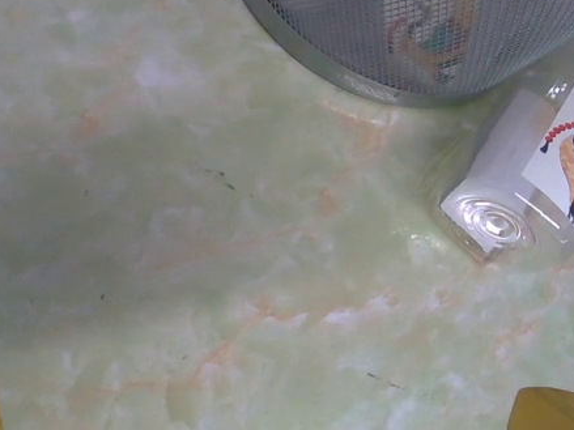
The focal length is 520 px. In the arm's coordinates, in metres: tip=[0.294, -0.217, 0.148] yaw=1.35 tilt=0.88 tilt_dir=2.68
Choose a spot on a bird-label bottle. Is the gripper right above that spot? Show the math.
Bird-label bottle: at (562, 156)
Spot straight below the gripper: (166, 388)
Gap right in the image ≈ 0.170 m
Gap up in the image ≈ 0.105 m
Image right, in the arm's axes = (cos(yaw), sin(yaw)) = (cos(1.35), sin(1.35)) = (0.219, 0.976)
Image up, in the arm's axes = (-sin(yaw), cos(yaw)) = (-0.976, 0.219)
Move = gap right × image right + gap up × image up = 0.170 × (0.219, 0.976) + 0.105 × (-0.976, 0.219) = (-0.065, 0.189) m
New position = tip + move = (0.294, -0.217) + (-0.065, 0.189) = (0.229, -0.028) m
Distance to move = √((-0.065)² + 0.189²) = 0.200 m
Lined up (within 0.02 m)? 0.200 ≥ 0.02, so no
